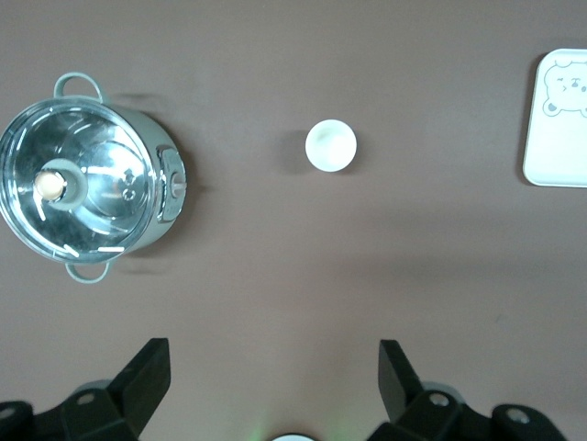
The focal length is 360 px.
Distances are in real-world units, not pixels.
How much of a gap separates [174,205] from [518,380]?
71.5cm

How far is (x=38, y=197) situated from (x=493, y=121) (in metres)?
0.743

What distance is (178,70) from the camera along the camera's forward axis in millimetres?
610

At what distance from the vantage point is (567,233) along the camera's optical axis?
0.631 metres

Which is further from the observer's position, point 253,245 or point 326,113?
point 253,245

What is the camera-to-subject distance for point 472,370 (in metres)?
0.680

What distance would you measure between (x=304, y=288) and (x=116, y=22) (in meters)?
0.567

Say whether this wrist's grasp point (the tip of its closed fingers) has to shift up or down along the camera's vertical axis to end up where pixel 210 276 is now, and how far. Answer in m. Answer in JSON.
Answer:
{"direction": "down", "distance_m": 0.035}

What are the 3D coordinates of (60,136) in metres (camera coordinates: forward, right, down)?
(0.546, -0.366, -0.136)

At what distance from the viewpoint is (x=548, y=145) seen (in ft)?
1.969

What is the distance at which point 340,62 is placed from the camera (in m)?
0.599

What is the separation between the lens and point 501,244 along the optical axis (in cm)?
63.8

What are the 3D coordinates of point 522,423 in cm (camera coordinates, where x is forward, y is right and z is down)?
(9.4, 6.0, 5.3)

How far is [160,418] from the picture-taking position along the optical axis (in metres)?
0.722

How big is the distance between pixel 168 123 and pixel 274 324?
1.366 ft

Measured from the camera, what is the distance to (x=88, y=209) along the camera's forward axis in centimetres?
59.1

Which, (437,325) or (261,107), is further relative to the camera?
(437,325)

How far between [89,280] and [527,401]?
2.708 ft

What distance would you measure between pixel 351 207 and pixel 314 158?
5.31 inches

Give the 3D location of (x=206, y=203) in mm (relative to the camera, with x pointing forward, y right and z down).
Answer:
(646, -163, -38)

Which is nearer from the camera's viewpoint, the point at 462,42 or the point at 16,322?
the point at 462,42

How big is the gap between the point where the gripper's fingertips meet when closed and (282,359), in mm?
563

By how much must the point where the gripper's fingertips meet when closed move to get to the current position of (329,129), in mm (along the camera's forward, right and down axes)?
(380, 61, -208)

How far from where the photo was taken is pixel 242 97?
61.4 cm

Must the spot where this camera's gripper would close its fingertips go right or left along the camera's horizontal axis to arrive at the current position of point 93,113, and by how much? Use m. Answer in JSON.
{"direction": "left", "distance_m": 0.281}
